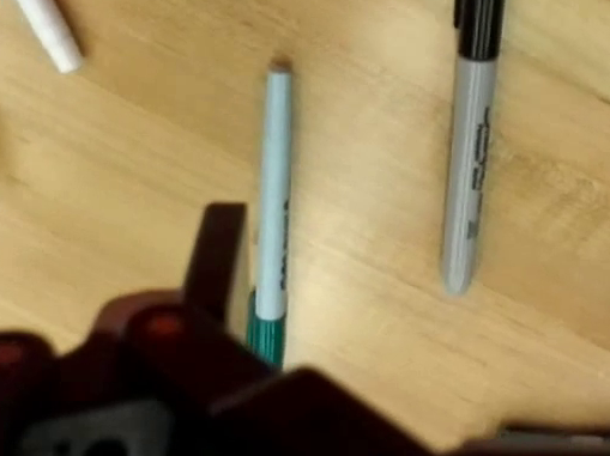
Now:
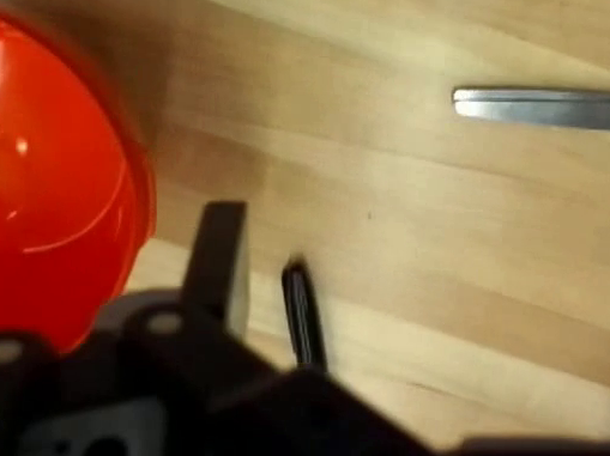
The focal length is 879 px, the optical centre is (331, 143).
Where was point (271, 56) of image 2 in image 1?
out of view
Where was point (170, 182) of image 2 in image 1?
out of view
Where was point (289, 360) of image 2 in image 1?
[443, 25]
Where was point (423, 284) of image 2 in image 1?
out of view
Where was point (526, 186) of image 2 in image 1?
out of view
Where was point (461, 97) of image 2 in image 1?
out of view
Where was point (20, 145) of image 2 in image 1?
out of view
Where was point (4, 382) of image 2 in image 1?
on the gripper
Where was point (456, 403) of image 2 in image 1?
out of view
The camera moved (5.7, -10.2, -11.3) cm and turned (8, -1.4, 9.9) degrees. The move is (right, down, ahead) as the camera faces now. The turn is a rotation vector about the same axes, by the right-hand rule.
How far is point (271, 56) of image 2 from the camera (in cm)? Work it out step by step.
In image 1: out of view, so can't triangulate
Estimated depth ≈ 35.7 cm
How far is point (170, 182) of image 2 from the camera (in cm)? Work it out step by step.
In image 1: out of view, so can't triangulate
Estimated depth ≈ 37.0 cm
